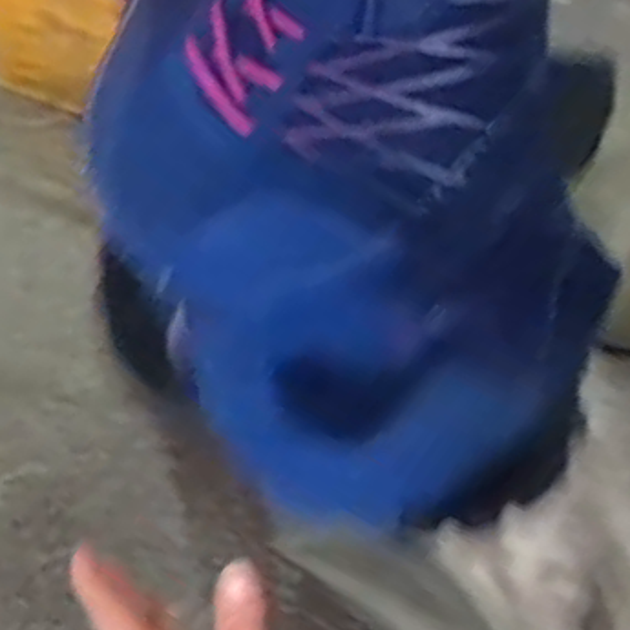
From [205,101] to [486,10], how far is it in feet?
0.342

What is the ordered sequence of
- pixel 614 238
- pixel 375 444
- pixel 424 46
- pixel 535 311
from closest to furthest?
pixel 424 46 → pixel 535 311 → pixel 375 444 → pixel 614 238

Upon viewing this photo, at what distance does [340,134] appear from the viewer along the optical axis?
0.340 meters

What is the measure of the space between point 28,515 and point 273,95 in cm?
136.1

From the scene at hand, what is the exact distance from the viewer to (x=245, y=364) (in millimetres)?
469

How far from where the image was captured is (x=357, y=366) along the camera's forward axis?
1.521 ft

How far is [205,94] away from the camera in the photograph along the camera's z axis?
14.46 inches

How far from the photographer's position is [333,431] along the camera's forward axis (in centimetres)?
47.7

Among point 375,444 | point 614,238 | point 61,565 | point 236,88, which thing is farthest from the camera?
point 61,565

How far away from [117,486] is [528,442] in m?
1.219

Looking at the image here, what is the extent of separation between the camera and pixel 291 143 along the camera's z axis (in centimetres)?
35.0

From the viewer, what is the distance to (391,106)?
32.9 centimetres

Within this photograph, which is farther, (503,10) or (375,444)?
(375,444)

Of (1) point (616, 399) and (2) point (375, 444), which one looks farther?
(1) point (616, 399)

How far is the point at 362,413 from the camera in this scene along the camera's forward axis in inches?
18.64

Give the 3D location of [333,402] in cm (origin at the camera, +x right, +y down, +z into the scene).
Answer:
(0.8, 3.8, 47.2)

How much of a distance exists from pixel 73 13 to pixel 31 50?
0.493 ft

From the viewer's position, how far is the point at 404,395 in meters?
0.468

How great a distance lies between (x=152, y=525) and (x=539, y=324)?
1221 mm

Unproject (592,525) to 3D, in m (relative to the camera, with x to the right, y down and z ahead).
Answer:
(0.275, 0.207, 1.108)

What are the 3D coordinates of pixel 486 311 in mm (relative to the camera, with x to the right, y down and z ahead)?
(69, -2, 438)

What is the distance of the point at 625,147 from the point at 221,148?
0.787 m

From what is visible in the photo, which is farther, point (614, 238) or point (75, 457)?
point (75, 457)
